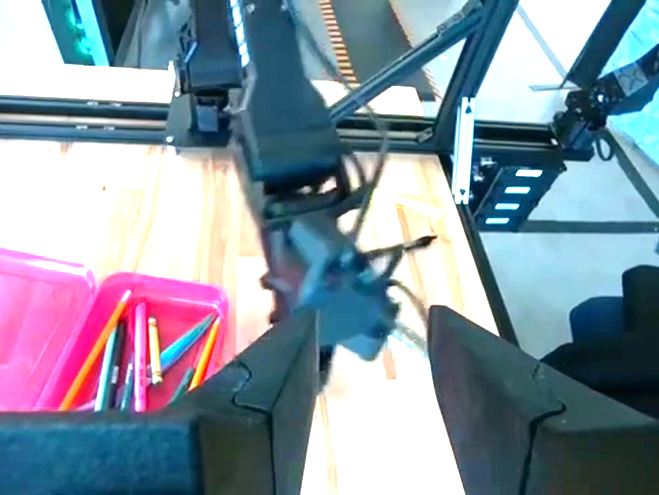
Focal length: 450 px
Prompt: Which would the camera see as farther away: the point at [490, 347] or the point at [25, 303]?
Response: point at [25, 303]

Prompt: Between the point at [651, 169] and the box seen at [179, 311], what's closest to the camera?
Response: box seen at [179, 311]

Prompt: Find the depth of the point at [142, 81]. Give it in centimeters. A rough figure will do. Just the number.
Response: 74

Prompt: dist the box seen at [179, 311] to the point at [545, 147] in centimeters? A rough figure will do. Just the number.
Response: 66

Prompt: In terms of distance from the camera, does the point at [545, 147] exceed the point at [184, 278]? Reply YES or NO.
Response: YES.

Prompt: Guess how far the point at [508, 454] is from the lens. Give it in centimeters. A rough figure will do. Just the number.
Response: 7

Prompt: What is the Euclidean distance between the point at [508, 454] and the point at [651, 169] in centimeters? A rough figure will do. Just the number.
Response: 291

